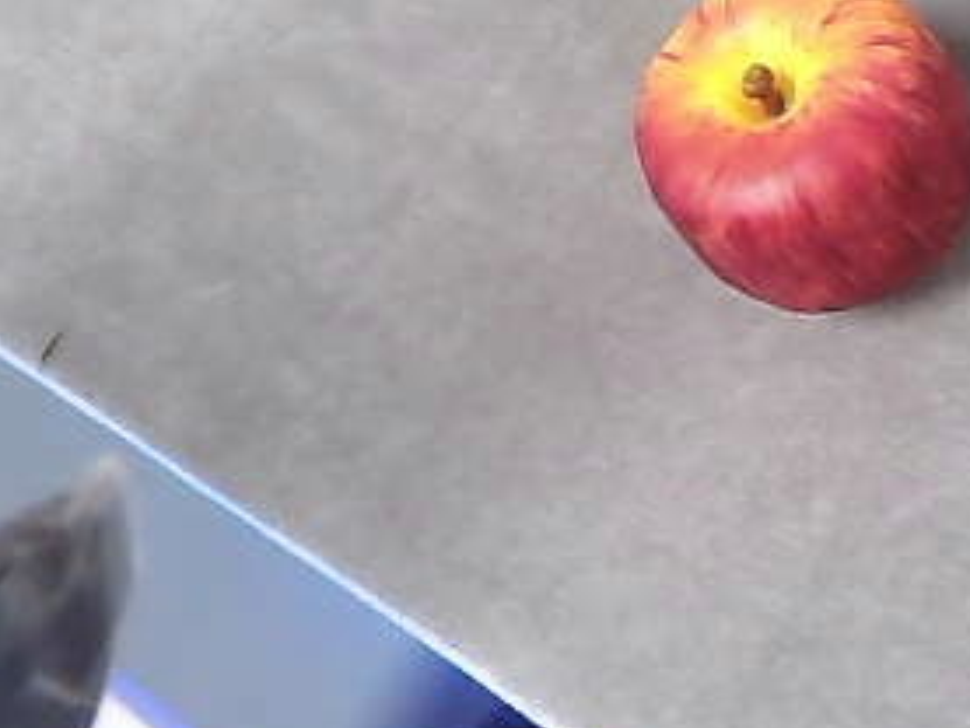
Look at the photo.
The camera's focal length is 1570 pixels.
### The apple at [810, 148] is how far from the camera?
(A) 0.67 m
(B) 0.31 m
B

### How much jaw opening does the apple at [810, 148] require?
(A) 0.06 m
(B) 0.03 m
A

